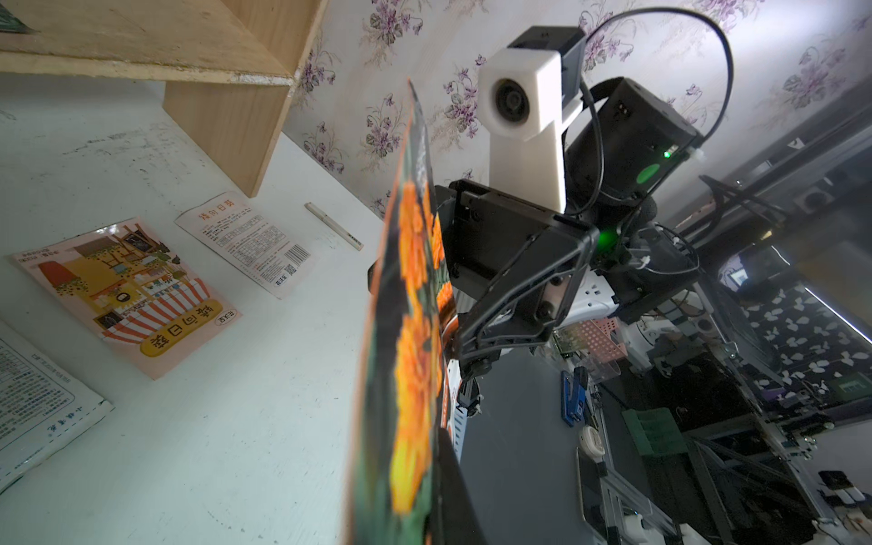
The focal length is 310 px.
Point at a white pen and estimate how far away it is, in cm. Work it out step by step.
Location: (313, 209)
Edges: (306, 203), (361, 248)
Size in the image = √((361 − 306)² + (248 − 203)²) = 71 px
True size ≈ 13.2 cm
Depth = focal length × true size / size in the image = 310 × 13.2 / 71 = 57.6 cm
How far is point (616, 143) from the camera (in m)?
0.213
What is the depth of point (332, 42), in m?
0.651
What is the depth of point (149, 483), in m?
0.277
